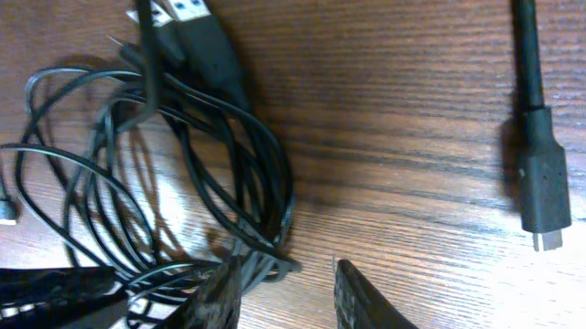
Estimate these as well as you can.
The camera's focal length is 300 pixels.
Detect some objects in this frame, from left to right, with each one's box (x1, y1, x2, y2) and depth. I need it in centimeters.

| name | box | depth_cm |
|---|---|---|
| black USB cable | [0, 0, 301, 328] | 16.7 |
| black USB cable | [514, 0, 571, 251] | 8.0 |

